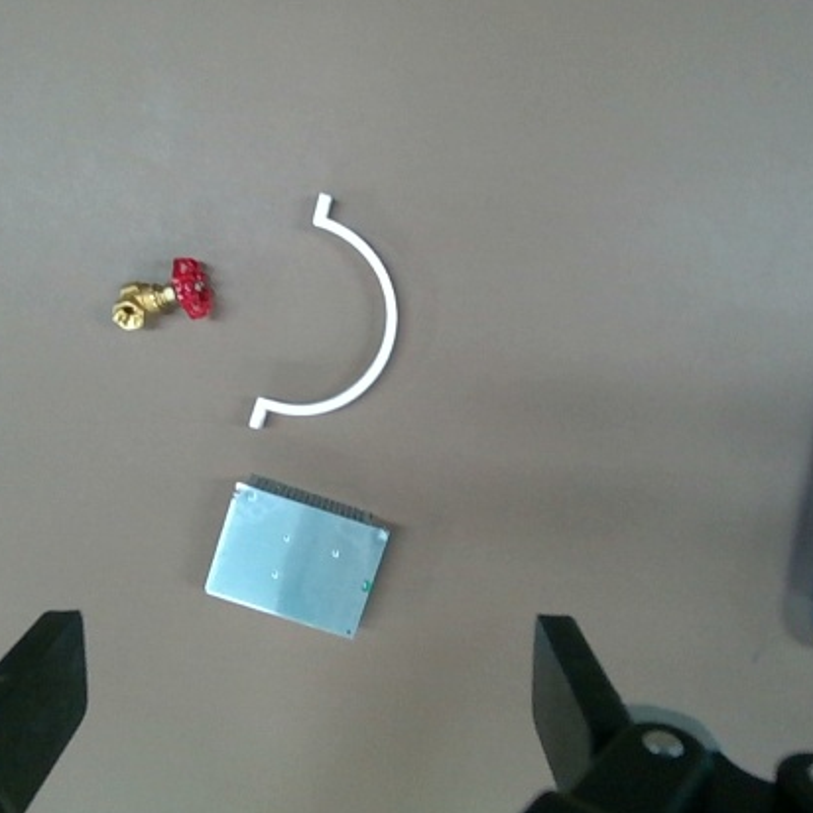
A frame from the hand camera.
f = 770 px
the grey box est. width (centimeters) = 13
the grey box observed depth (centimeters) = 63
